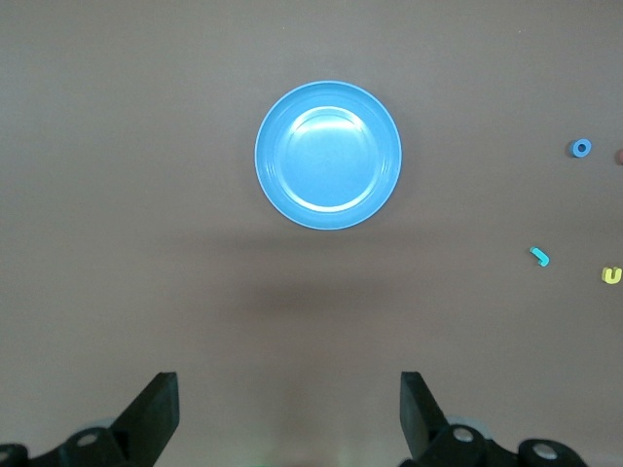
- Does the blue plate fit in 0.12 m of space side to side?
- nope
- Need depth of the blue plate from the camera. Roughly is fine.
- Approximately 0.52 m.
